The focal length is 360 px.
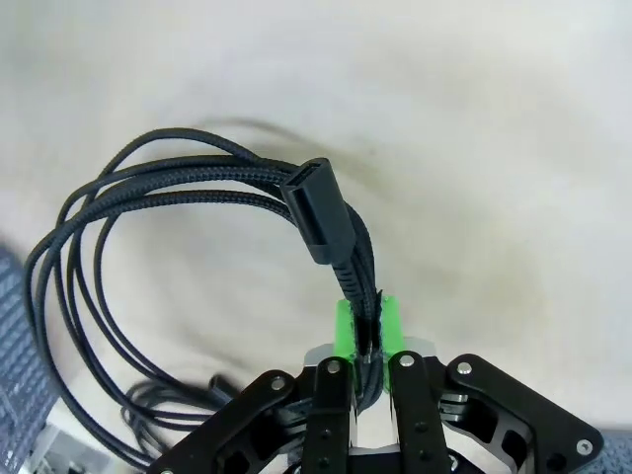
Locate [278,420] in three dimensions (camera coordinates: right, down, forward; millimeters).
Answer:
(-11, 52, 95)

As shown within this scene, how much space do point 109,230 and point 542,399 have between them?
21.2 centimetres

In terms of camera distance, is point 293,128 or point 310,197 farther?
point 293,128

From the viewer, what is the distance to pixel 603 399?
219mm

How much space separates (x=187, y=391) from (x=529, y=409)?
9.19 inches

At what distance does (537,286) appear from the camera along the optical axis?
0.179m

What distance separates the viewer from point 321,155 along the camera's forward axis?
16.1cm

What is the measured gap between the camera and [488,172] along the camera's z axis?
0.156m

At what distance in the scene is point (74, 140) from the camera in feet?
0.552

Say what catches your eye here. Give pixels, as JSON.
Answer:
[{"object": "braided black cable", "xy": [236, 184]}]

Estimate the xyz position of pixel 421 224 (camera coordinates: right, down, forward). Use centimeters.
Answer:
(5.1, -0.9, 17.1)

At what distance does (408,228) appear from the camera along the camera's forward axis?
0.173m

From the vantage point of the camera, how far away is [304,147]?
0.161 metres

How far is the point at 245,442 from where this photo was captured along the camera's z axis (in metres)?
0.085

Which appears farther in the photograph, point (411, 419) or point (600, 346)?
point (600, 346)

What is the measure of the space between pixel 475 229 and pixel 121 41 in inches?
8.03

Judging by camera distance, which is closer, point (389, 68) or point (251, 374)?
point (389, 68)

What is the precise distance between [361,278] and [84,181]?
16.9cm
